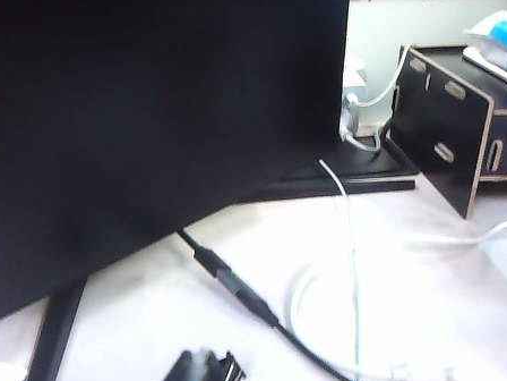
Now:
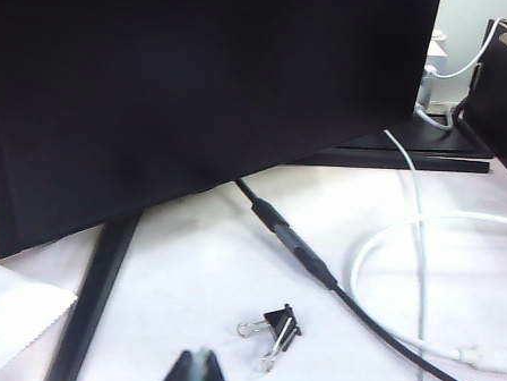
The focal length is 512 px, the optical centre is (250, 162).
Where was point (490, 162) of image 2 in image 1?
[415, 179]
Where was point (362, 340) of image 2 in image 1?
[304, 373]
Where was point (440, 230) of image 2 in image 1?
[373, 253]
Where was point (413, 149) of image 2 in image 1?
[346, 174]
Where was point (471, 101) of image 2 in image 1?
[396, 120]
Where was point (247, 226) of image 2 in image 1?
[192, 273]
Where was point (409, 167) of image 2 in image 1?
[341, 193]
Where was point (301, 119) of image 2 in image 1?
[230, 167]
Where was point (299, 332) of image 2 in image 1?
[244, 375]
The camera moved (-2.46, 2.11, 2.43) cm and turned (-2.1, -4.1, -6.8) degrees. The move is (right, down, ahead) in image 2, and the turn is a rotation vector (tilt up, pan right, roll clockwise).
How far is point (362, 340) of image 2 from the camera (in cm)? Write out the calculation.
In image 1: (304, 373)
Lens distortion: small
Without the rotation = (304, 373) rotated by (2.1, 4.1, 6.8) degrees = (316, 360)
Parallax in x = 316 - 362 = -46 px
Pixels from centre = 316 - 250 = 66 px
Depth = (focal length * move right - pixels from centre * move ahead) / parallax = (512 * (-2.46) - 66 * 2.43) / (-46) = (-1259.52 - 160.38) / (-46) = -1419.9 / (-46) = 30.9 cm
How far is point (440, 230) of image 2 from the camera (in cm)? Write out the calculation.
In image 1: (373, 253)
Lens distortion: small
Without the rotation = (373, 253) rotated by (2.1, 4.1, 6.8) degrees = (401, 252)
Parallax in x = 401 - 440 = -39 px
Pixels from centre = 401 - 250 = 151 px
Depth = (focal length * move right - pixels from centre * move ahead) / parallax = (512 * (-2.46) - 151 * 2.43) / (-39) = (-1259.52 - 366.93) / (-39) = -1626.45 / (-39) = 41.7 cm
